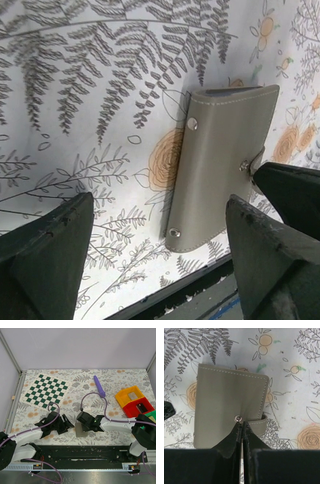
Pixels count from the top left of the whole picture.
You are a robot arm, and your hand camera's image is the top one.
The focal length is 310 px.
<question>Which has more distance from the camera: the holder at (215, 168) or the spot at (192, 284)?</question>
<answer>The spot at (192, 284)</answer>
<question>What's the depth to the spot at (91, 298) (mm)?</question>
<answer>187 mm</answer>
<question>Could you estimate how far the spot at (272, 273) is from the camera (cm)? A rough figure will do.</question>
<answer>9 cm</answer>
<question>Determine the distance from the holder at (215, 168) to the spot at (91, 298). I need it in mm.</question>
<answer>108 mm</answer>
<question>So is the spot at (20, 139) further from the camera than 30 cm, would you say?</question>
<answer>No</answer>
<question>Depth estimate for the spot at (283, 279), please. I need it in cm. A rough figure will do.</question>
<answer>8 cm</answer>
